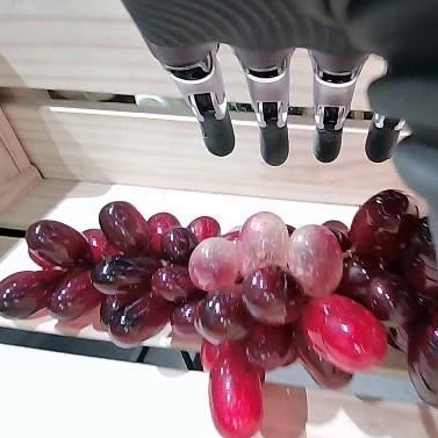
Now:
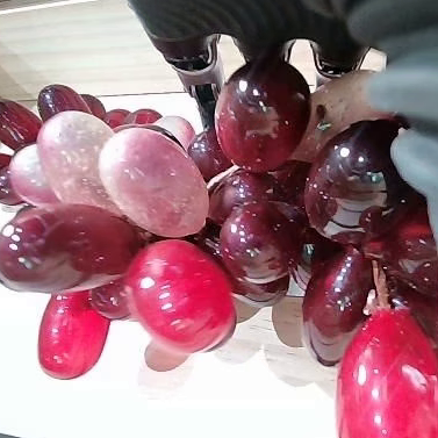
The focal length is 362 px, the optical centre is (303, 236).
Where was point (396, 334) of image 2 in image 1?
out of view
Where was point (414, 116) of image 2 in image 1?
on the gripper
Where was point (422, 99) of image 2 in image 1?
on the gripper
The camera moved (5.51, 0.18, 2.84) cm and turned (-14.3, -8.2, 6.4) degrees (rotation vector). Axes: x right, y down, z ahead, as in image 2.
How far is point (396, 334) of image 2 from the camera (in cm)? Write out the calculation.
Same point in image 1: out of view, so can't triangulate
Estimated depth ≈ 8.8 cm
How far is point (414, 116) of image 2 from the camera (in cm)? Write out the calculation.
Same point in image 1: it moves with the camera, so can't triangulate
Estimated depth ≈ 5.6 cm
